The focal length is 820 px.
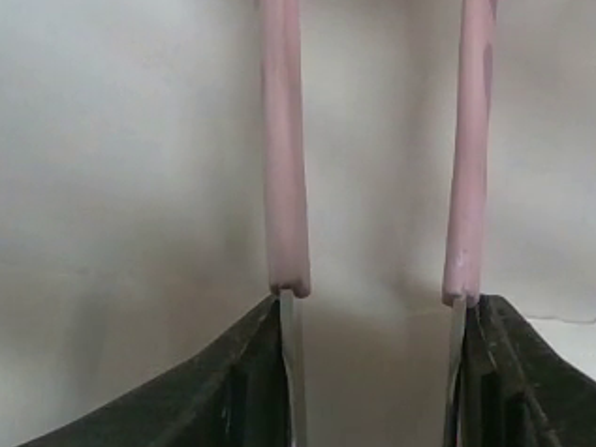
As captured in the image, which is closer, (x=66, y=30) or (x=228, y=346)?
(x=228, y=346)

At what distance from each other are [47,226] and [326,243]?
62 millimetres

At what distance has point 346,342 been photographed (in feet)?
0.56

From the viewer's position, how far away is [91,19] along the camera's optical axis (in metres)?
0.19

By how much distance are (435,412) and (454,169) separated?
51mm

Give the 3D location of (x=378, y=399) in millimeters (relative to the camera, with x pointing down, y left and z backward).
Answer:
(36, -17, -167)

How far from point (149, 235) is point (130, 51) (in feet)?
0.14

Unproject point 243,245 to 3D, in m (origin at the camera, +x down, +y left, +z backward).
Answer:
(0.005, 0.011, -0.185)

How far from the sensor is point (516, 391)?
0.09 meters

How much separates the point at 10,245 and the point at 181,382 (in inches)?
3.94

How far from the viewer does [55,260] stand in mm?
188

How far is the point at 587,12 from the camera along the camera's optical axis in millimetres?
176

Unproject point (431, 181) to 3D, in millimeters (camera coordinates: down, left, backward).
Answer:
(-9, -29, -175)

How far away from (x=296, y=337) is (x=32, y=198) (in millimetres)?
67

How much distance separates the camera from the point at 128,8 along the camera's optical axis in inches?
7.58

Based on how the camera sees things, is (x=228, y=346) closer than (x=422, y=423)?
Yes

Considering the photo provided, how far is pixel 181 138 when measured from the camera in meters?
0.19

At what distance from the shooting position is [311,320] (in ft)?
0.57

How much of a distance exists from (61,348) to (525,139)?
0.11 metres

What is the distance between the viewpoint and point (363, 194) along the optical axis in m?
0.18
